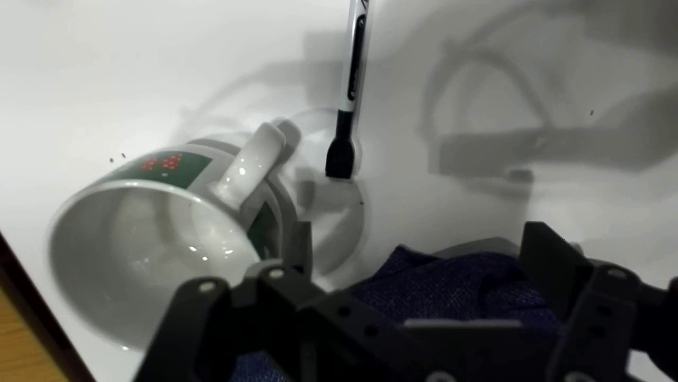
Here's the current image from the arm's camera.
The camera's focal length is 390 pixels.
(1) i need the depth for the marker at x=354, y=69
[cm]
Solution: roughly 23.9 cm
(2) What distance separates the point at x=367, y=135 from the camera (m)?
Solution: roughly 0.258 m
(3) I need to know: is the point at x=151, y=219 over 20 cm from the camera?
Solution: yep
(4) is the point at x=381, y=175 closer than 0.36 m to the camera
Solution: yep
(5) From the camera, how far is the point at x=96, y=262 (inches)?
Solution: roughly 8.7 in
